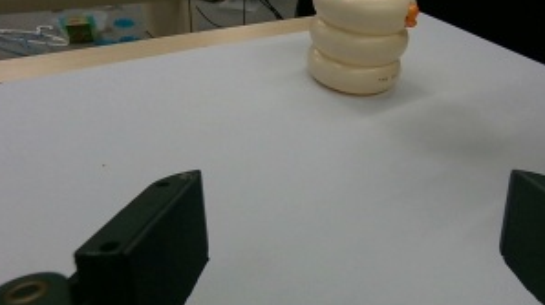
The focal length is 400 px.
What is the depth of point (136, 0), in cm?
155.3
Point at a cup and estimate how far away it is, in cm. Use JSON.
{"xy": [364, 13], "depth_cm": 35.9}
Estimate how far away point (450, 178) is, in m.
0.33
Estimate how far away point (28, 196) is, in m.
0.26
